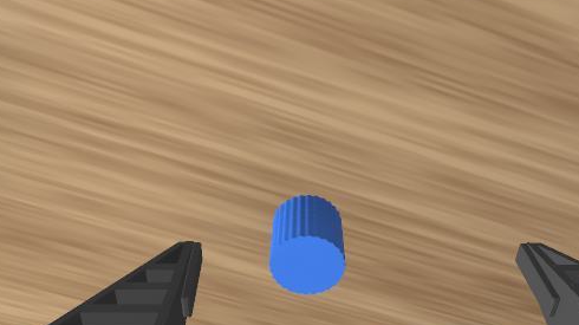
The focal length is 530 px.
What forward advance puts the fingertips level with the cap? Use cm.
3 cm
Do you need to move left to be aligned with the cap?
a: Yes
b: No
a
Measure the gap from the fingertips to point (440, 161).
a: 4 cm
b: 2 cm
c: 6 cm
c
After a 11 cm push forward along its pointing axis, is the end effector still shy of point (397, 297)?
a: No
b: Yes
a
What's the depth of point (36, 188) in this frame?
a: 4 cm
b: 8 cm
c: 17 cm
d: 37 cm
c
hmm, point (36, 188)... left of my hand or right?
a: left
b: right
a
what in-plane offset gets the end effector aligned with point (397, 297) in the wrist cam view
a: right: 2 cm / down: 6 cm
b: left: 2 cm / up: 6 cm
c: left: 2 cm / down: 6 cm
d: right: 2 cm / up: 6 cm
a
